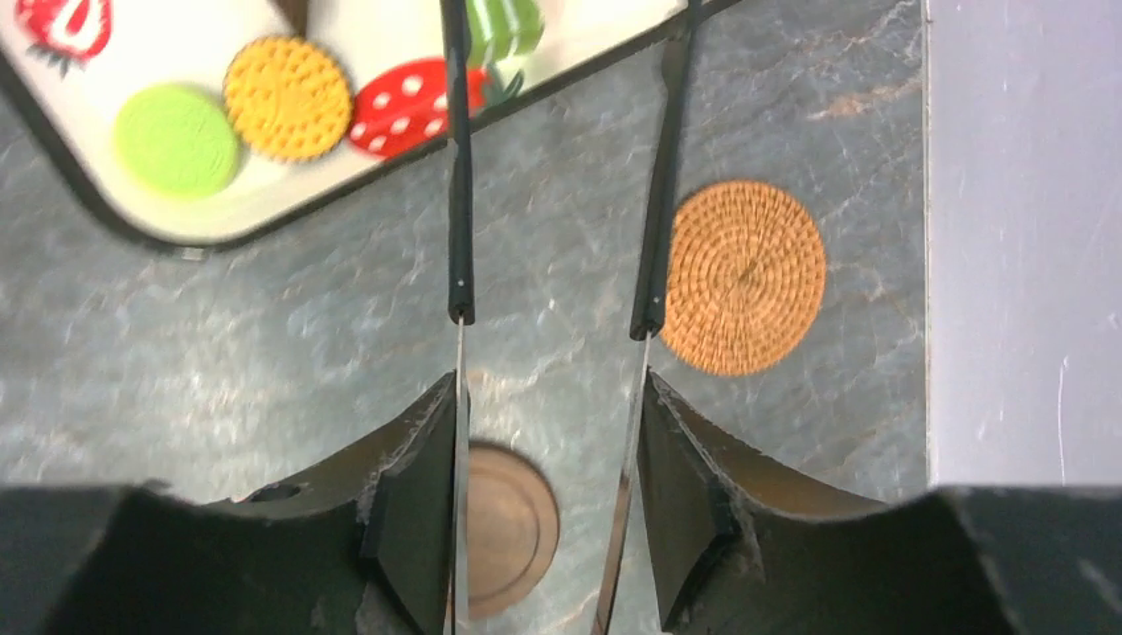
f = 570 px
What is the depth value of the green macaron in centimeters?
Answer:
It's about 22.4 cm away.
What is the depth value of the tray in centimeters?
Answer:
It's about 22.6 cm away.
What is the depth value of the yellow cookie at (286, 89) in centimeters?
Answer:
It's about 23.2 cm away.
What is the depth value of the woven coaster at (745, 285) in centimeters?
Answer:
It's about 28.8 cm away.
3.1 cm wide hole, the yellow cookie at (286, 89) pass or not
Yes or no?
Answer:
no
